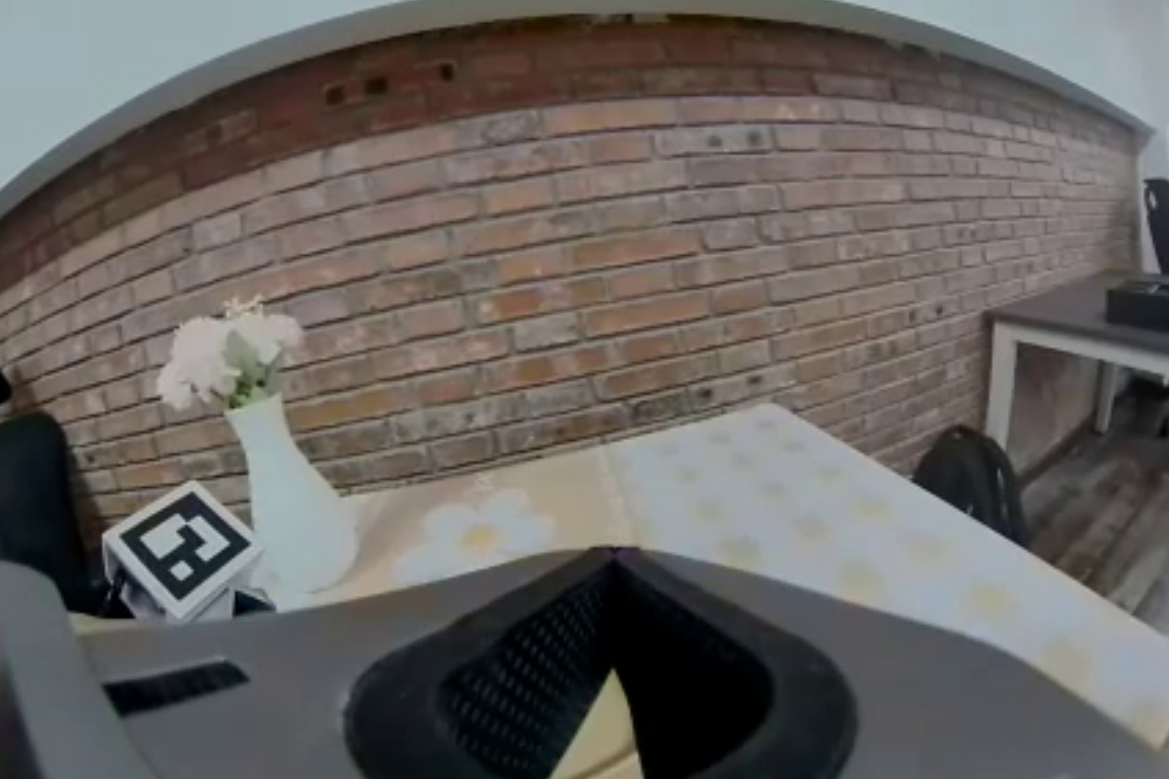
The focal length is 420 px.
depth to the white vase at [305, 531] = 339 millimetres
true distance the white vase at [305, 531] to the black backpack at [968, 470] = 1276 millimetres
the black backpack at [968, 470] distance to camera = 815 millimetres
